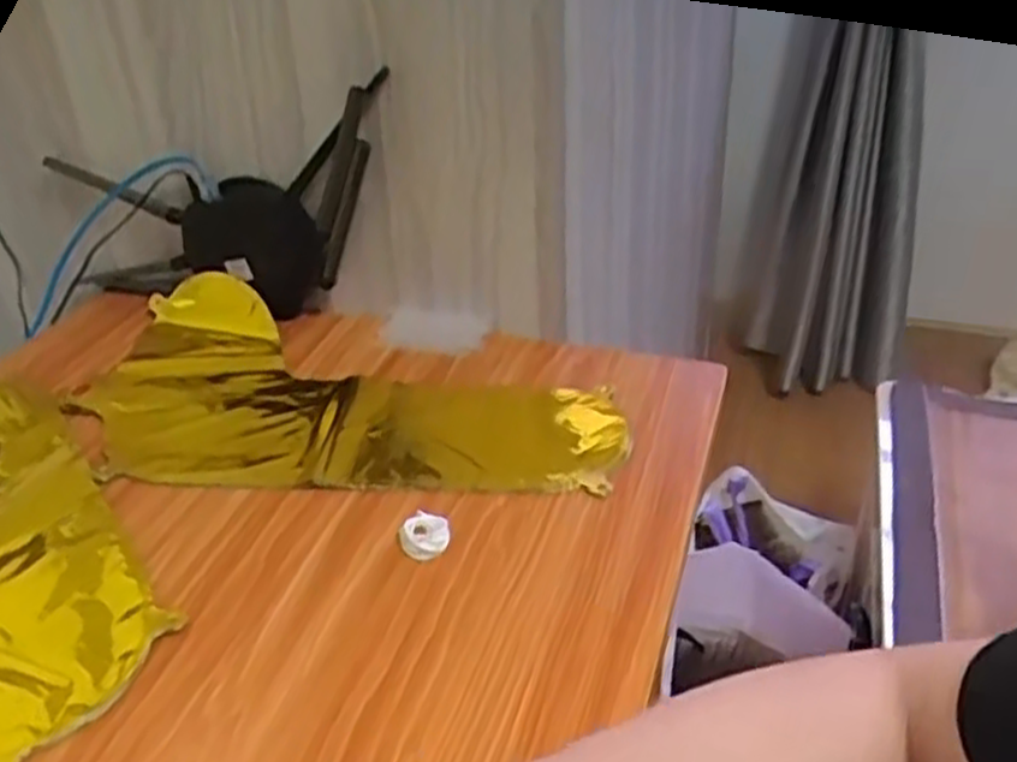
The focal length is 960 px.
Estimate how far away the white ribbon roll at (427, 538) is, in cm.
56.1
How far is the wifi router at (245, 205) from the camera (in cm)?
77.4
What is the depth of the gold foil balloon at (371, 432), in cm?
69.3
